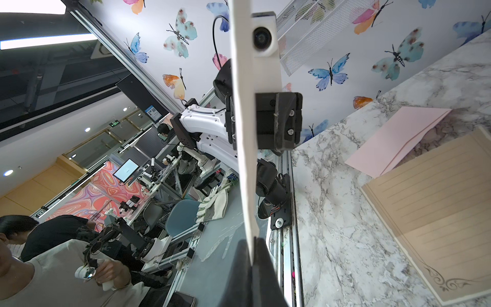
Q1. Estimate depth: the paper near (x=377, y=157).
a. 26.9 inches
b. 7.1 inches
c. 17.2 inches
d. 11.1 inches
A1. c

Q2. Before I go further, how long is the paper near (x=377, y=157)?
a. 2.1 inches
b. 17.6 inches
c. 4.2 inches
d. 8.6 inches
A2. d

